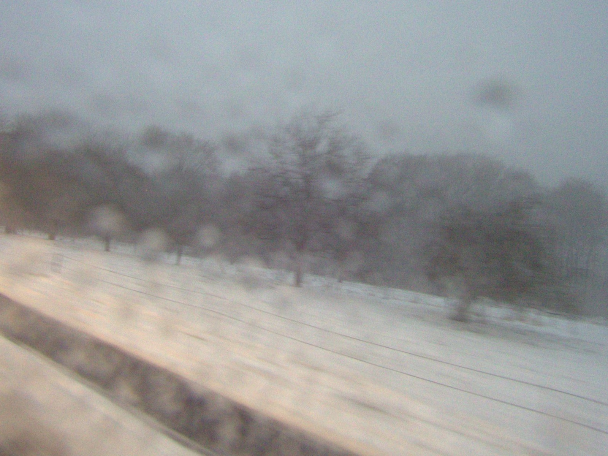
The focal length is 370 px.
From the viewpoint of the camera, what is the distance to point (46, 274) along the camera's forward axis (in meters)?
6.97

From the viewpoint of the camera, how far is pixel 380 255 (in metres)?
17.5

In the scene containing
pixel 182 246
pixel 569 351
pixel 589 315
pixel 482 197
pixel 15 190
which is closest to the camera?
pixel 569 351

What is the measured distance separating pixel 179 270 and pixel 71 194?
14917mm

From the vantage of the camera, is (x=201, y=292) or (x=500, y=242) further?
(x=500, y=242)

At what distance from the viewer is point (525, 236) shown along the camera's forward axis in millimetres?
14335

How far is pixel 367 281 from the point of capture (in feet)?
58.0

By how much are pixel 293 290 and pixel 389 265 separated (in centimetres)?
494

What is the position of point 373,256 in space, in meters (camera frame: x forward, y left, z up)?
(18.27, -3.35, -1.35)

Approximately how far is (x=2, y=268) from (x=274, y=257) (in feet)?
32.6

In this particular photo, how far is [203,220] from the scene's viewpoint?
73.2 ft

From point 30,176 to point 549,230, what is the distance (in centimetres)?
3375

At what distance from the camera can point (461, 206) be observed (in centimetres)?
1454

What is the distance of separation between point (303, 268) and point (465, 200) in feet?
27.7

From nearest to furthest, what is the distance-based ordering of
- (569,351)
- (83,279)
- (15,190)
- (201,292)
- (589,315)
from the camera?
(83,279)
(201,292)
(569,351)
(589,315)
(15,190)

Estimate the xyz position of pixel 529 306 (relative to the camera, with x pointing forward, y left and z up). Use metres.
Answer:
(14.39, -8.56, -2.87)

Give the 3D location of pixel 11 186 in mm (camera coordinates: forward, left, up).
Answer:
(22984, 18274, 2495)

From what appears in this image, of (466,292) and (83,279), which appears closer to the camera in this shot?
(83,279)

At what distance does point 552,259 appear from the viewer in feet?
41.0

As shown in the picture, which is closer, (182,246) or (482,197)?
(482,197)

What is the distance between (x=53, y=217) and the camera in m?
26.1

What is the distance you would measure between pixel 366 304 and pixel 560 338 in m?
7.58

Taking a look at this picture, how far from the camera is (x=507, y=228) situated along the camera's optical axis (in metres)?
13.2
